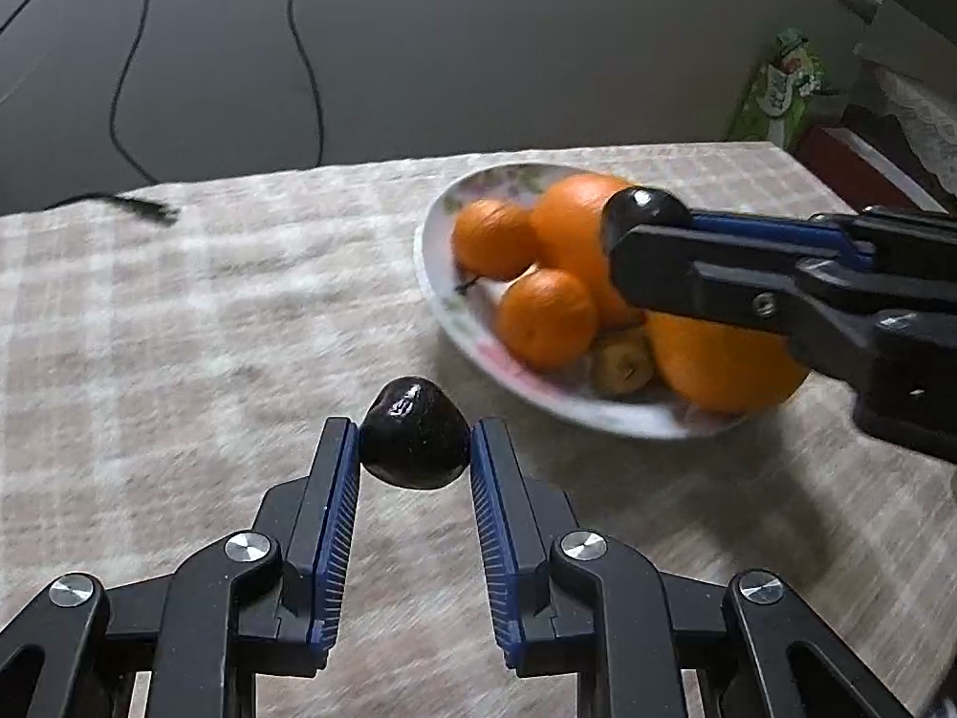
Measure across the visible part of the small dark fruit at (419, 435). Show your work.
Real size ≈ 2.3 cm
Opposite edges: (387, 484), (446, 395)
Size in the image = √((446 − 387)² + (484 − 395)²) = 107 px
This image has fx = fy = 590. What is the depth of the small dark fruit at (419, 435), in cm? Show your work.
Distance from the camera = focal length × real size ÷ size in the image = 590 × 2.3 ÷ 107 = 12.7 cm
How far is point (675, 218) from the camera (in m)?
0.13
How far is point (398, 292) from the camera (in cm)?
27.6
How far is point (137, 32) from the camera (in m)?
0.45
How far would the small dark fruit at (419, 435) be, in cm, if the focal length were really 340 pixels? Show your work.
Distance from the camera = focal length × real size ÷ size in the image = 340 × 2.3 ÷ 107 = 7.3 cm
